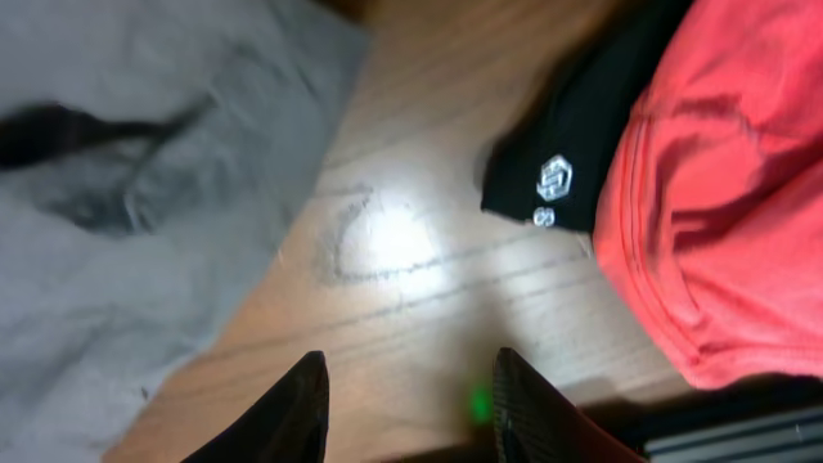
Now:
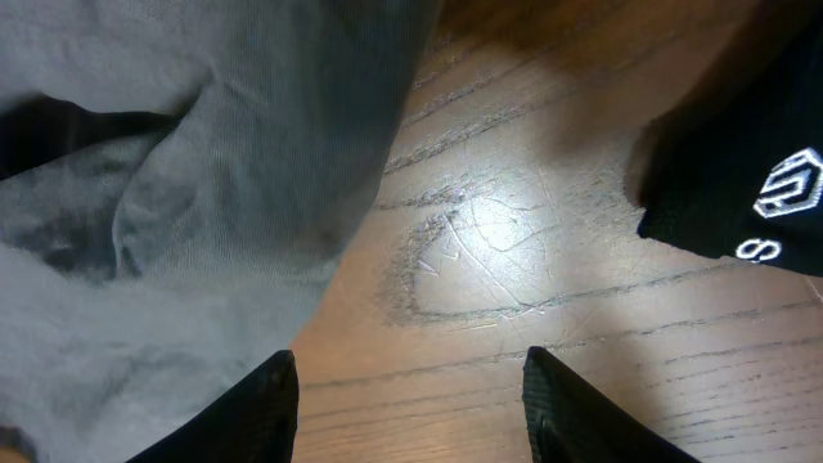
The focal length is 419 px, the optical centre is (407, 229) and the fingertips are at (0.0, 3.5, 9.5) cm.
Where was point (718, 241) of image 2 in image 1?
[522, 213]
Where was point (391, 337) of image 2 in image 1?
[320, 296]
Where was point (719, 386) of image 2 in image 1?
[541, 316]
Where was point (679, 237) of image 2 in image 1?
[501, 208]
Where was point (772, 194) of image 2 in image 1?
[548, 186]
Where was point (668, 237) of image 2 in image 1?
[497, 212]
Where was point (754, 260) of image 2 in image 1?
[543, 226]
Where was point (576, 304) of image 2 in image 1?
[450, 263]
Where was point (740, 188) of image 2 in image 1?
[530, 181]
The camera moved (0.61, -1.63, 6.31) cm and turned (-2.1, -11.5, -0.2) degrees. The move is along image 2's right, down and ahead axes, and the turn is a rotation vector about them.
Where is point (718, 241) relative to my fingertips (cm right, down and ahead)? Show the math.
In image 1: (522, 213)
Lens distortion: small
Corrected for the turn = (522, 213) rotated by (2.1, 11.5, 0.2) degrees = (620, 196)
Disparity in x = 620 - 718 = -98 px
Pixels from centre = 620 - 407 = 213 px
Depth = (focal length · move right - pixels from centre · move ahead) / disparity = (419 · 0.61 - 213 · 6.31) / (-98) = (255.59 - 1344.03) / (-98) = -1088.44 / (-98) = 11.1 cm
Right of the camera = (x - centre x) · depth / focal length = (718 - 407) · 11.1 / 419 = 8.2 cm
Down from the camera = (y - centre y) · depth / focal length = (241 - 229) · 11.1 / 419 = 0.3 cm
Offset = (right, down, depth) - fingertips = (8.2, 0.3, 11.1) - (0.0, 3.5, 9.5) = (8.2, -3.2, 1.6) cm
Is that point where the fingertips would close? no
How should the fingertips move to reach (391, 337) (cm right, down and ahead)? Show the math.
In image 1: (320, 296)
Lens distortion: small
Corrected for the turn = (320, 296) rotated by (2.1, 11.5, 0.2) degrees = (405, 279)
Disparity in y = 279 - 337 = -58 px
Pixels from centre = 279 - 229 = 50 px
Depth = (focal length · move down - pixels from centre · move ahead) / disparity = (419 · (-1.63) - 50 · 6.31) / (-58) = (-682.97 - 315.5) / (-58) = -998.47 / (-58) = 17.2 cm
Right of the camera = (x - centre x) · depth / focal length = (391 - 407) · 17.2 / 419 = -0.7 cm
Down from the camera = (y - centre y) · depth / focal length = (337 - 229) · 17.2 / 419 = 4.4 cm
Offset = (right, down, depth) - fingertips = (-0.7, 4.4, 17.2) - (0.0, 3.5, 9.5) = (-0.7, 0.9, 7.7) cm
Is that point where the fingertips would close? no
